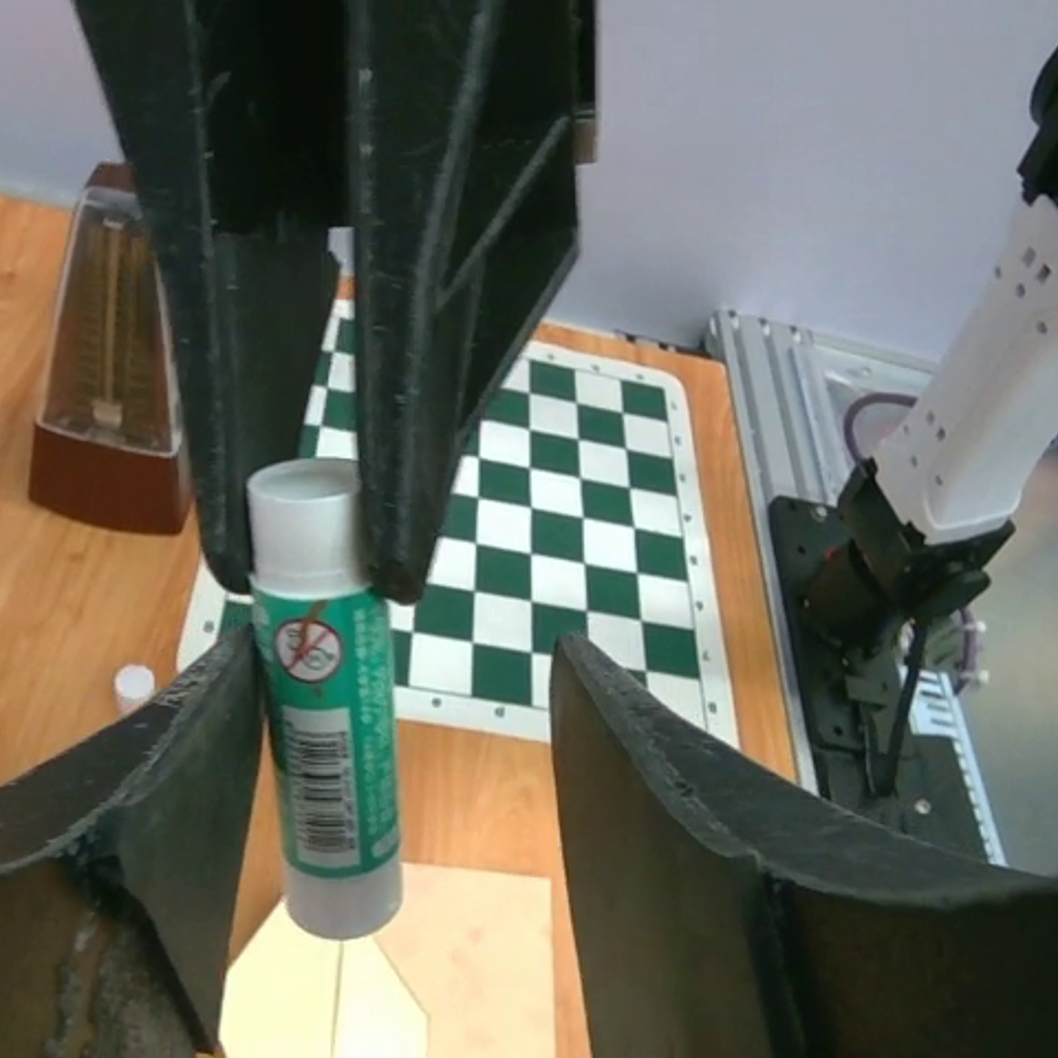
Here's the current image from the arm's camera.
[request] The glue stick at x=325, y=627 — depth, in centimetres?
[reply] Approximately 12.7 centimetres
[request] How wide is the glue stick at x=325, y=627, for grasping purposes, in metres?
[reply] Approximately 0.017 metres
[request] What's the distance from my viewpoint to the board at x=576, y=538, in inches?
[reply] Approximately 25.3 inches
